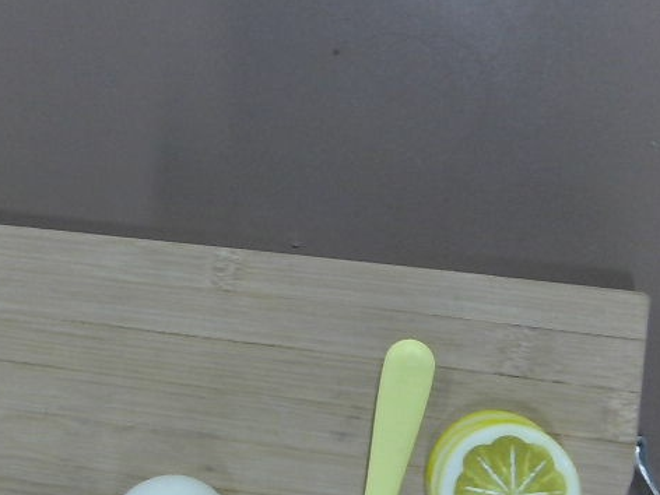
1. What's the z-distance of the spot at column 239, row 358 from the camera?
Around 11.7 in.
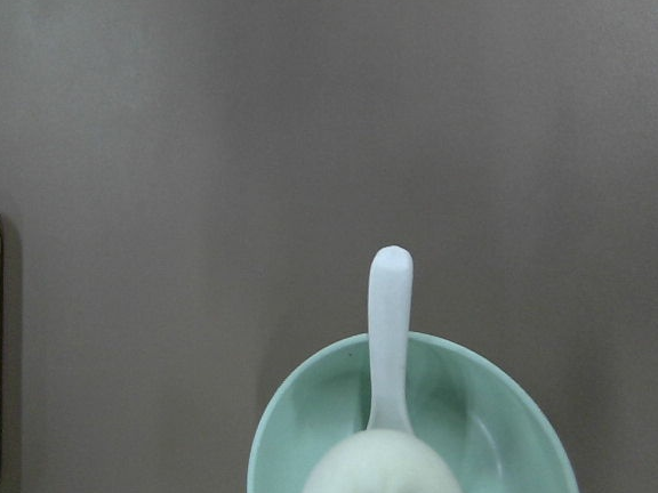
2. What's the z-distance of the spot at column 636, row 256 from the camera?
Around 9.4 in.
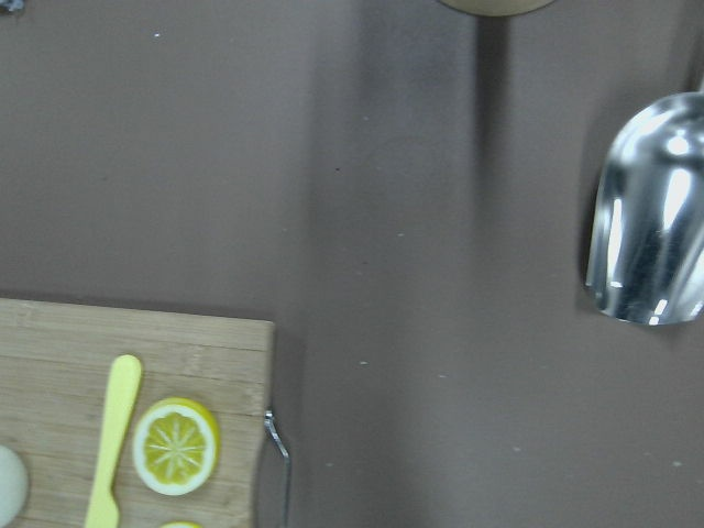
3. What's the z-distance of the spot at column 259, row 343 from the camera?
Around 14.0 in.
